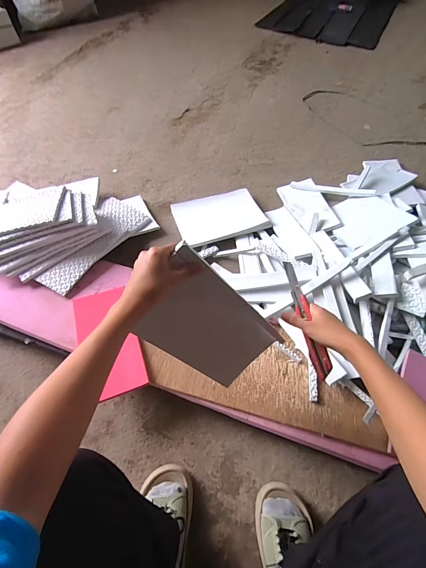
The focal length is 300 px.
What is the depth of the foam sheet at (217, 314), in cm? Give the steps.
Edge pixels: (179, 242), (283, 341)
Real size across the view ≈ 23.2 cm
Size in pixels = √((283 - 179)² + (341 - 242)²) = 144 px
Depth = focal length · real size / size in pixels = 300 · 23.2 / 144 = 48.3 cm
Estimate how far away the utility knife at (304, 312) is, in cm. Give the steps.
Edge pixels: (284, 262), (326, 376)
Real size across the view ≈ 20.1 cm
Size in pixels = √((326 - 284)² + (376 - 262)²) = 121 px
Depth = focal length · real size / size in pixels = 300 · 20.1 / 121 = 49.8 cm
